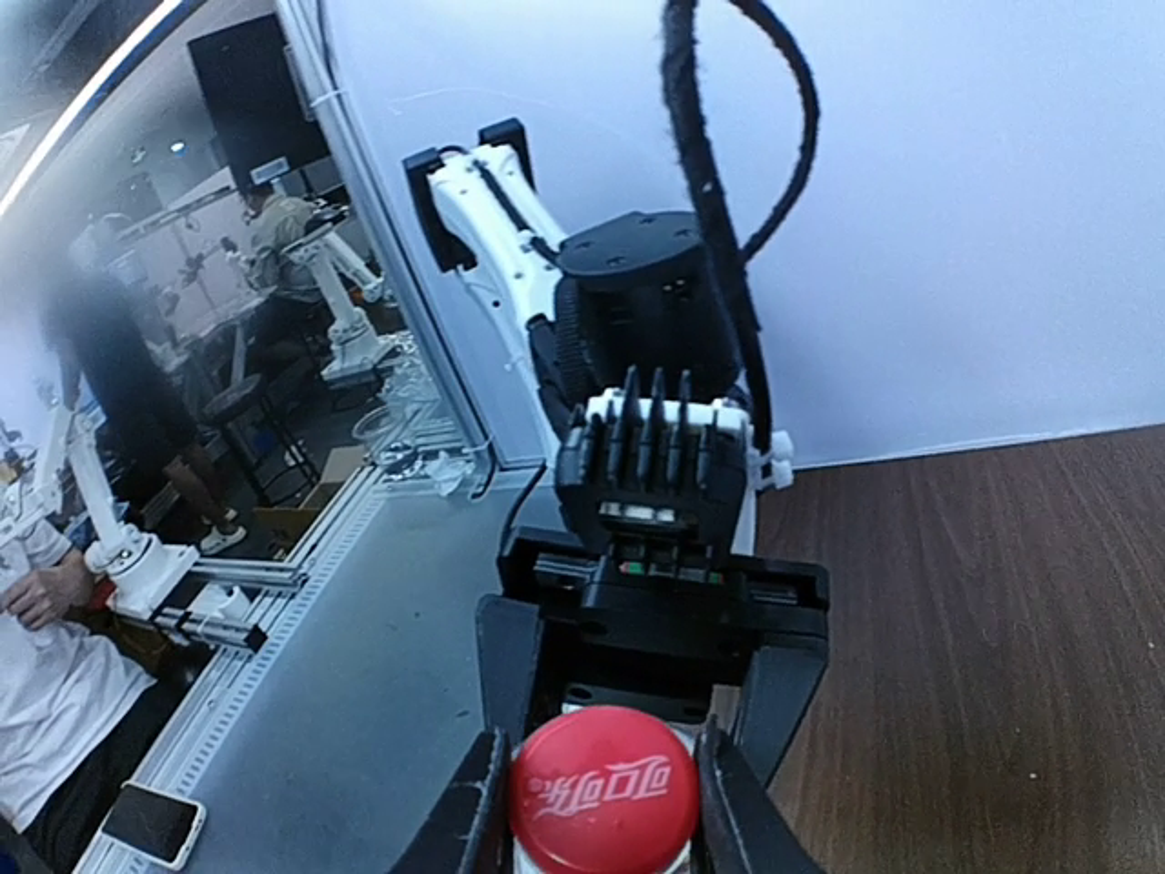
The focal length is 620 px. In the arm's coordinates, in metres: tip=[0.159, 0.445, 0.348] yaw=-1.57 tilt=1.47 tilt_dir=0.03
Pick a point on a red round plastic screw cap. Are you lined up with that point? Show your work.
Red round plastic screw cap: pixel (603, 789)
Going straight down, the gripper lands at: (601, 764)
Gap right in the picture: about 0.002 m
Gap up in the picture: about -0.010 m
Picture right, in the arm's axes = (cos(yaw), sin(yaw)) = (cos(-1.57), sin(-1.57)) = (0.001, -1.000)
Picture up, in the arm's axes = (-sin(yaw), cos(yaw)) = (1.000, 0.001)
Move = gap right * picture right + gap up * picture up = 0.002 * (0.001, -1.000) + (-0.010) * (1.000, 0.001) = (-0.010, -0.002) m
Goal = tip + move = (0.159, 0.445) + (-0.010, -0.002) = (0.149, 0.443) m
Distance to move = sqrt((-0.010)^2 + (-0.002)^2) = 0.010 m
Lined up (within 0.02 m)? 0.010 < 0.02, so yes
